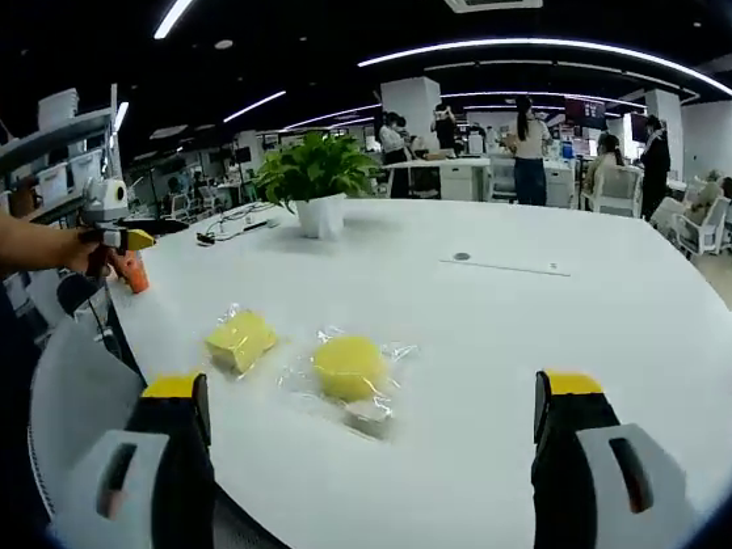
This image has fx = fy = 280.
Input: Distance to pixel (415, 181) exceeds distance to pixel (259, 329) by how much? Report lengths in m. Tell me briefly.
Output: Measured from the camera, pixel (415, 181) sits behind pixel (259, 329) by 3.398 metres.
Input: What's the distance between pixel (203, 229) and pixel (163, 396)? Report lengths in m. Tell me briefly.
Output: A string stretched from pixel (203, 229) to pixel (163, 396) would measure 1.529 metres.
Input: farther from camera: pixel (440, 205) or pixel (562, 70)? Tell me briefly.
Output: Of pixel (440, 205) and pixel (562, 70), the one with the larger depth is pixel (562, 70).
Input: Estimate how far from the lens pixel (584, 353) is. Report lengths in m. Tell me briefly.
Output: Measured from the camera, pixel (584, 353) is 0.270 metres away.
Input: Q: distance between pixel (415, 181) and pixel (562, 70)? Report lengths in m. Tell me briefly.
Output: As the crow flies, pixel (415, 181) to pixel (562, 70) is 3.865 metres.
